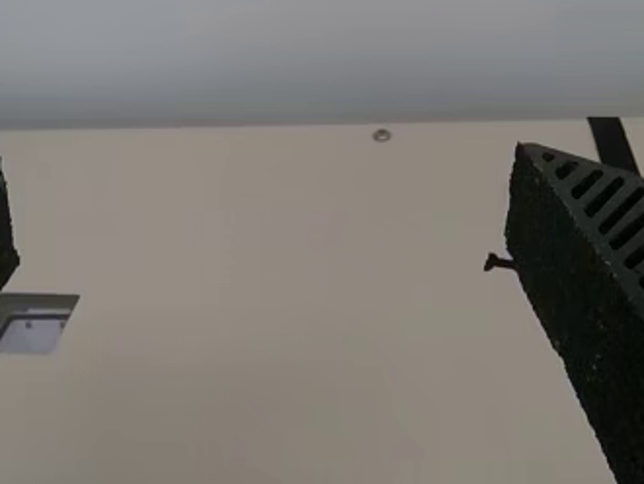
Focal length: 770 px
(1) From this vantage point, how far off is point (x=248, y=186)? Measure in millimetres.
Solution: About 597 mm
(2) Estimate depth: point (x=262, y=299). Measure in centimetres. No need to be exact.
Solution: About 50 cm
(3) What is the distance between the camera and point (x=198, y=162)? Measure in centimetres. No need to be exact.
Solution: About 63 cm
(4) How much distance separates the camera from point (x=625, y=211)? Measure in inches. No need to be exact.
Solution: About 4 in
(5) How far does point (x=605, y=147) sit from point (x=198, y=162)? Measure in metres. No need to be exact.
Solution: About 0.32 m
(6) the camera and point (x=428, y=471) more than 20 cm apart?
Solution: Yes
